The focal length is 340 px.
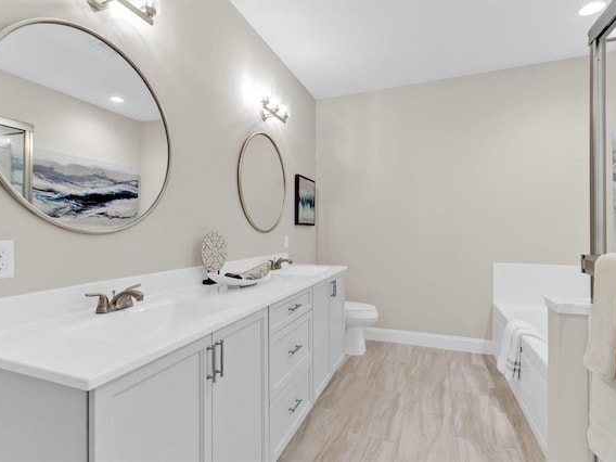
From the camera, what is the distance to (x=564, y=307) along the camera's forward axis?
4.30 ft

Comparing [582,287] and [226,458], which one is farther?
[582,287]

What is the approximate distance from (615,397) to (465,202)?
2480 millimetres

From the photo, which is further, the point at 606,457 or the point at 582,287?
the point at 582,287

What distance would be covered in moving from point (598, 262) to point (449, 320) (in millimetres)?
2367

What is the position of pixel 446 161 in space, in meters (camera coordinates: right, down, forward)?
(1.38, -0.70, 3.41)

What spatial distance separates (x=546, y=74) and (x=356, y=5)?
6.57 feet

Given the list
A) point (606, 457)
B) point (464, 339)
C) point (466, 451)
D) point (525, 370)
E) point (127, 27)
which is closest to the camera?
point (606, 457)

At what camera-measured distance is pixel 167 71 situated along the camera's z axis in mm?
1678

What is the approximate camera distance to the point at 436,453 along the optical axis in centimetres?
182

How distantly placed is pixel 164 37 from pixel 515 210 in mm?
3170

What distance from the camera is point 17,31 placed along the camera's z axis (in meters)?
1.06

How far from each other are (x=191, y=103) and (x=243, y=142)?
0.57 metres

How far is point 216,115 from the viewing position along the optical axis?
2.07 meters

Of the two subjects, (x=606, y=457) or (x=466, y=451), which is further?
(x=466, y=451)

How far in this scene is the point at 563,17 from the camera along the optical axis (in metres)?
2.49

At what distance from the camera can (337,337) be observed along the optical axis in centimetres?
274

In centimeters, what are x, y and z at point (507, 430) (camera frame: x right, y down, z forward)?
(118, 119, 204)

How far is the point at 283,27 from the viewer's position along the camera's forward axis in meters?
2.52

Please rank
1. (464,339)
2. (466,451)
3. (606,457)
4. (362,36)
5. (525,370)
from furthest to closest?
(464,339) → (362,36) → (525,370) → (466,451) → (606,457)

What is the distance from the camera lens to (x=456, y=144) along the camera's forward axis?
338 centimetres

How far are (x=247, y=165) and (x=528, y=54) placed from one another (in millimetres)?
2637

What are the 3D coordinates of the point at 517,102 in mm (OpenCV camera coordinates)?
(1948, -1198, 3188)
